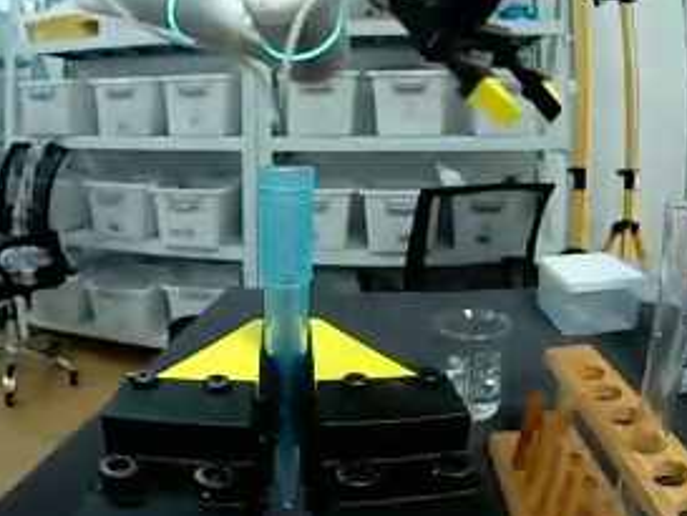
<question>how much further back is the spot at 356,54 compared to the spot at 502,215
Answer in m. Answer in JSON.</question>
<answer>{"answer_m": 0.64}</answer>
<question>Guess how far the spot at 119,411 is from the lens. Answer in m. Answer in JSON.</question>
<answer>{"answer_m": 0.08}</answer>
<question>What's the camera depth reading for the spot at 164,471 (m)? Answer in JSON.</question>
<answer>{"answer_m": 0.08}</answer>
